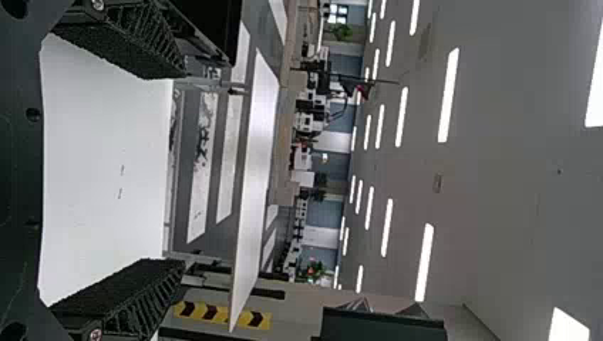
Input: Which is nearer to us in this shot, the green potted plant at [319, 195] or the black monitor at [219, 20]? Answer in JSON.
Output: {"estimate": "black monitor"}
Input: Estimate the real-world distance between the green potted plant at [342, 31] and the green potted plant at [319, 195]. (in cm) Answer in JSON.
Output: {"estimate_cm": 638.5}
